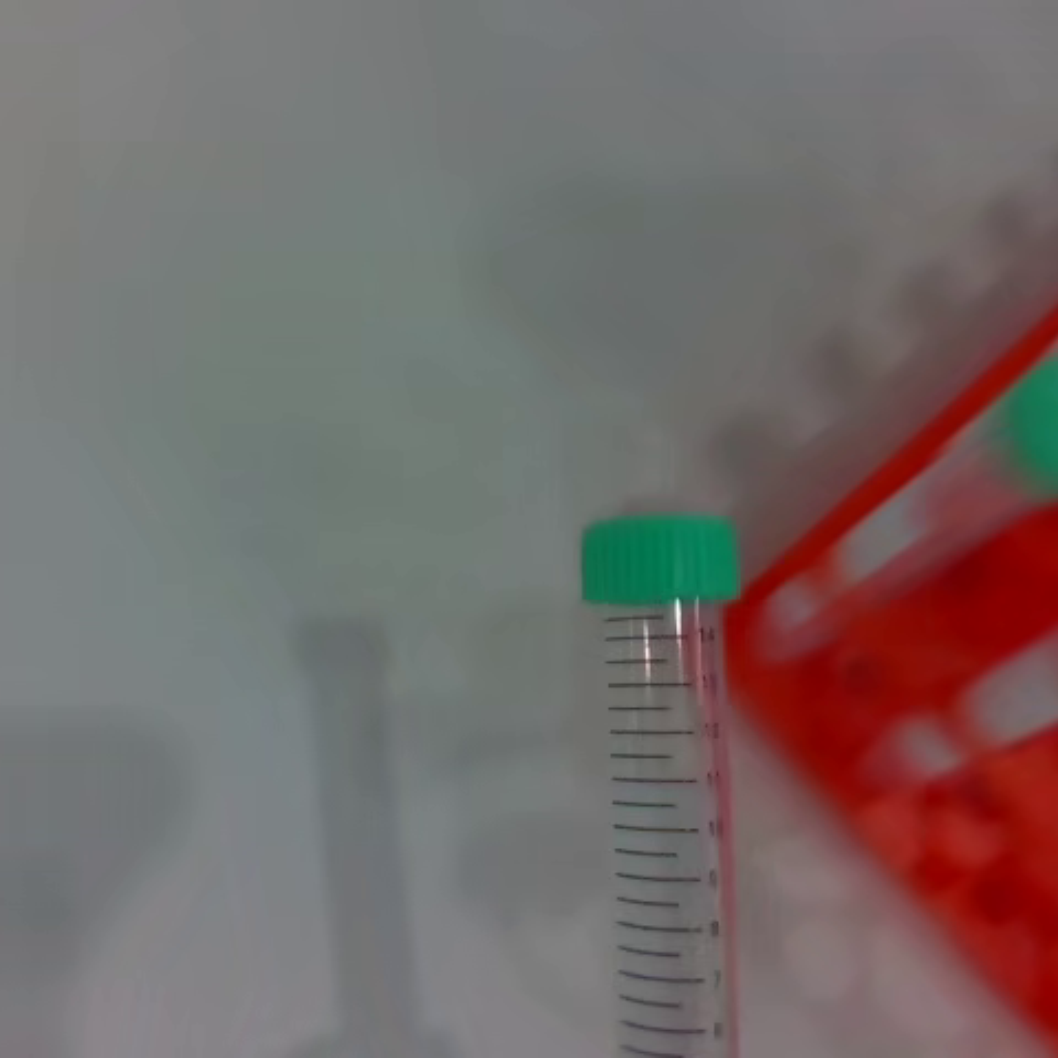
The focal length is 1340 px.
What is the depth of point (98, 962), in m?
0.271
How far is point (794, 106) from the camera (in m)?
0.382
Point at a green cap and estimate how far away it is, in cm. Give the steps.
Pixel: (1034, 406)
Opposite edges: (1032, 371), (1032, 486)
Apparent size = 486 - 371 = 115 px
Real size ~ 1.8 cm
Distance from the camera = focal length * real size / apparent size = 1340 * 1.8 / 115 = 21.0 cm
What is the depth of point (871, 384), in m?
0.355
